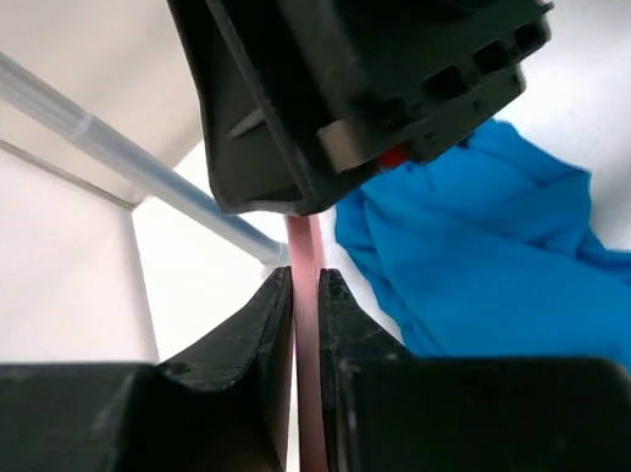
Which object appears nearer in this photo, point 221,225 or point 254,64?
point 254,64

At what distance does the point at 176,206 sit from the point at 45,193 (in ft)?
1.138

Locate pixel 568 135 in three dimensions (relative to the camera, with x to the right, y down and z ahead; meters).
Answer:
(0.204, -0.081, 0.377)

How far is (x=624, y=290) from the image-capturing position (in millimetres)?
263

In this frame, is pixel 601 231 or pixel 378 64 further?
pixel 601 231

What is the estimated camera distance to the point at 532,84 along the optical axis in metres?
0.413

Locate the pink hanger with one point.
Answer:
(305, 242)

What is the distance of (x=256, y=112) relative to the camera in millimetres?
122

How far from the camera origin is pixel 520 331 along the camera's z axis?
29.0 cm

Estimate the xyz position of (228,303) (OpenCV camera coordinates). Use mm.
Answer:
(-95, 73, 528)

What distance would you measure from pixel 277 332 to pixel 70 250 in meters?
0.557

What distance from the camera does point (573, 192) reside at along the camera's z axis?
314mm

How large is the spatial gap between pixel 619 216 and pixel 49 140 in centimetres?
65.3

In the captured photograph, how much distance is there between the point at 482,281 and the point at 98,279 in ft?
1.502

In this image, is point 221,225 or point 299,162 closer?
point 299,162

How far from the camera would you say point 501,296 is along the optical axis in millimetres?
306

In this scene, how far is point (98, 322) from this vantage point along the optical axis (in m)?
0.532

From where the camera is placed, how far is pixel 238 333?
0.093 meters
